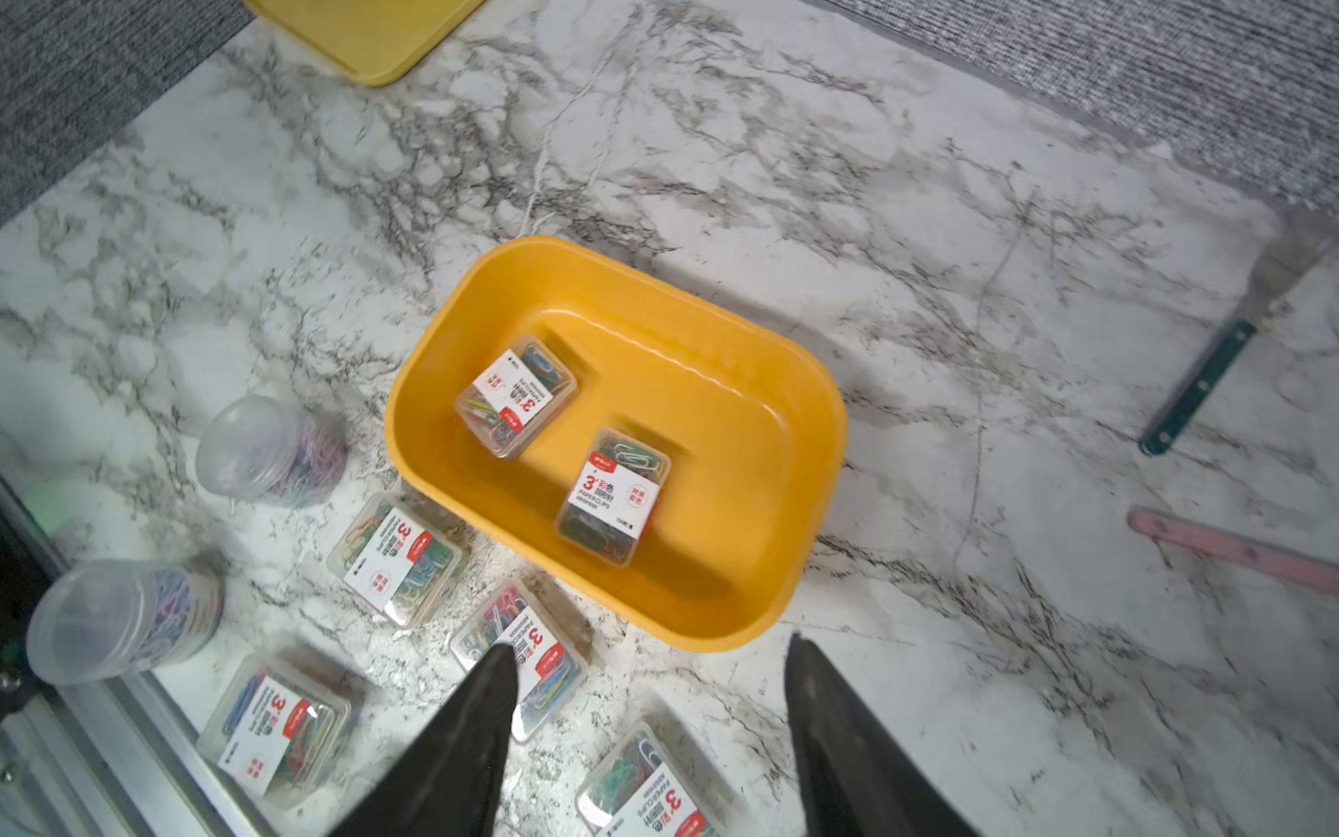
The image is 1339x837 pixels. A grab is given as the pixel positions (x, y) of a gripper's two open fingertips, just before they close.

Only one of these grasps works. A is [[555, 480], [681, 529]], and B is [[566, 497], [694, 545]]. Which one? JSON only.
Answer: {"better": "A", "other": "off_balance"}

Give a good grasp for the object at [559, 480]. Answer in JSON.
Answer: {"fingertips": [[739, 531], [835, 581]]}

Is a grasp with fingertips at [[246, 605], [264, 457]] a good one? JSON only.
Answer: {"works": false, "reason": "finger_hits_object"}

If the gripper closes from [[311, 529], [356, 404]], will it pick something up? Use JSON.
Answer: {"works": false, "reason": "slips"}

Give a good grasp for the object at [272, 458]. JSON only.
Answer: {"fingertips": [[247, 520], [310, 395]]}

